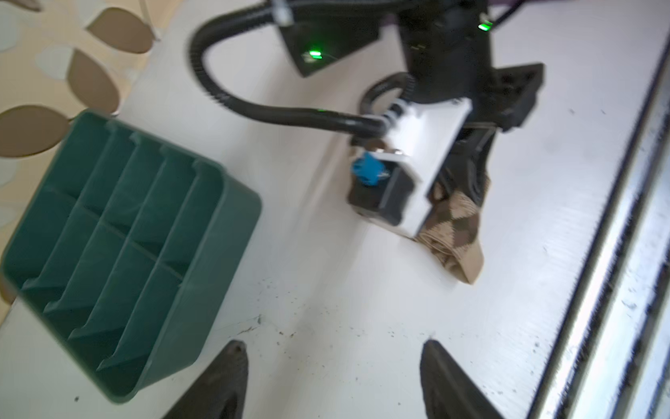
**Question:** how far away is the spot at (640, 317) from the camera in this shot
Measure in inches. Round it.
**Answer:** 9 inches

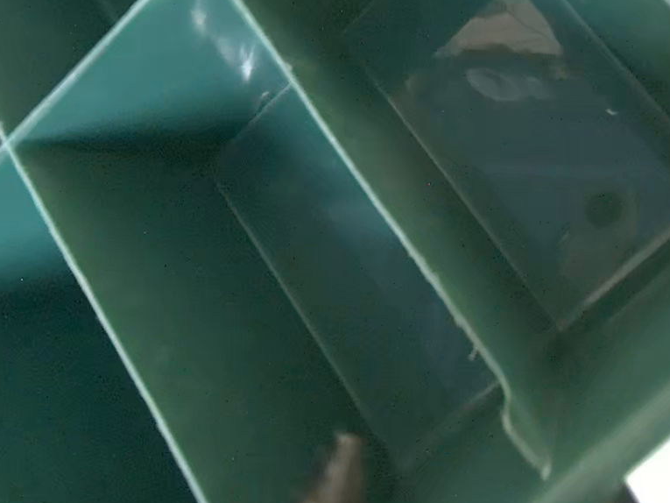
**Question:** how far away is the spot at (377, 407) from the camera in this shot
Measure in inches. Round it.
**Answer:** 7 inches

